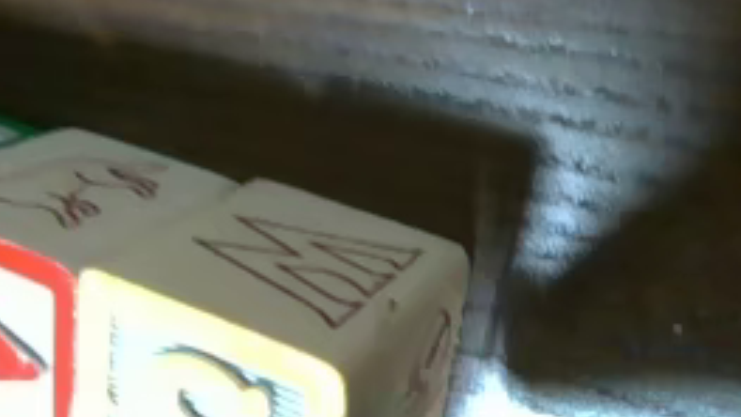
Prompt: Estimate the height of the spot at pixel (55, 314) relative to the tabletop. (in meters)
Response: 0.030

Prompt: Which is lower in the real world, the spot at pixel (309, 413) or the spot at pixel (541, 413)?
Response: spot at pixel (541, 413)

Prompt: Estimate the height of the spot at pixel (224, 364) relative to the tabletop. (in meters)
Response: 0.029

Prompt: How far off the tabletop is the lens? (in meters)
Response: 0.092

